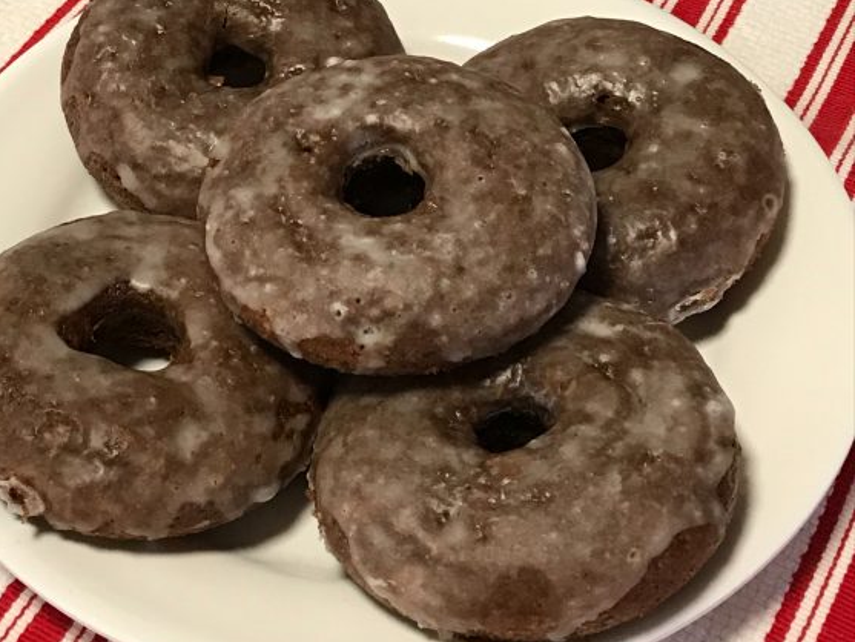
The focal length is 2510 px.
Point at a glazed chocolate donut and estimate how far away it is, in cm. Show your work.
Pixel: (533, 481)
Edges: (323, 532), (734, 435)
Size in the image = sqrt((734 - 323)^2 + (532 - 435)^2) = 422 px
True size: about 8.1 cm
Distance = focal length * true size / size in the image = 2510 * 8.1 / 422 = 48.2 cm
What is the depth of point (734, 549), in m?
0.490
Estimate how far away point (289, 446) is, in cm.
50.3
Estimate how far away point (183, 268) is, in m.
0.521
